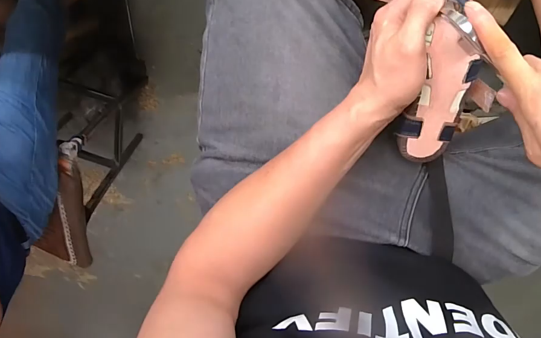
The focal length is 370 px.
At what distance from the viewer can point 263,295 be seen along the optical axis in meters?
0.336

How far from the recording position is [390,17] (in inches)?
10.64

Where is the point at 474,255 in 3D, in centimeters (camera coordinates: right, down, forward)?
(22.4, 10.6, 37.1)

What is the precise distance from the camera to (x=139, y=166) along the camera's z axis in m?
1.347

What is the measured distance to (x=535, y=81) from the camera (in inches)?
7.48

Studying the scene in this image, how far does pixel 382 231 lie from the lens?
0.343 m

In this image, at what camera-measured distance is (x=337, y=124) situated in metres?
0.298

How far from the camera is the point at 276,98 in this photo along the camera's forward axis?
38.0 centimetres

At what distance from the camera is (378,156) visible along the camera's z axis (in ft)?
1.259

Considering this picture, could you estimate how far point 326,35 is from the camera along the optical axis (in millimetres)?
365
